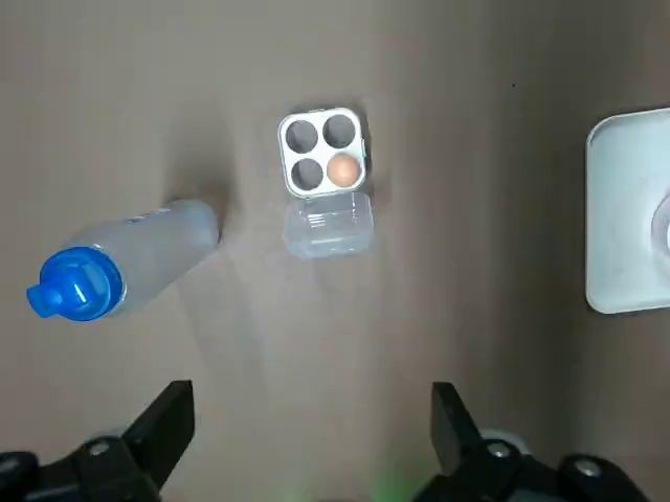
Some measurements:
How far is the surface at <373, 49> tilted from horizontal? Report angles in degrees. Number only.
0
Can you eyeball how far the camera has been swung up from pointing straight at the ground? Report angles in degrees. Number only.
13
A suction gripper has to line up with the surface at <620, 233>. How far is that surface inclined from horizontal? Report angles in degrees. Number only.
0
